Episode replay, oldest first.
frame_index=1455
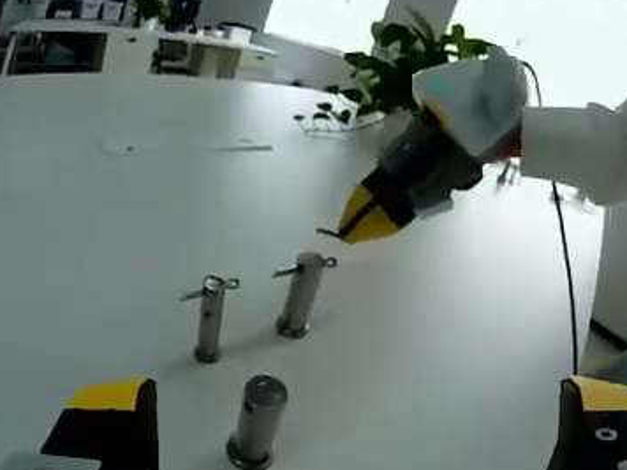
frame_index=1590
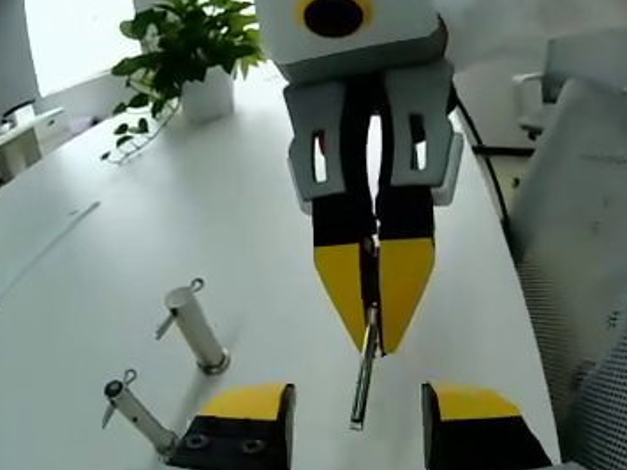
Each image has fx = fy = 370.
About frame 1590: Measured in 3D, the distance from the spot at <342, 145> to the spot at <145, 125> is 25.2 inches.
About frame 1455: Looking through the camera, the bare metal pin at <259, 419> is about 6.0 inches away.
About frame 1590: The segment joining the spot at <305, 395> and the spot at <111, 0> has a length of 140.7 inches.
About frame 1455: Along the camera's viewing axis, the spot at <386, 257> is 16.4 inches out.
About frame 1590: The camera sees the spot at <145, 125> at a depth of 26.3 inches.
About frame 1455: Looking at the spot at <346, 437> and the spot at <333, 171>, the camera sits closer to the spot at <346, 437>.
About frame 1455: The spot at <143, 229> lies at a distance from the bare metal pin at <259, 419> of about 9.7 inches.
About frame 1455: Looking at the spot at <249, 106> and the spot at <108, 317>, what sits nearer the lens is the spot at <108, 317>.
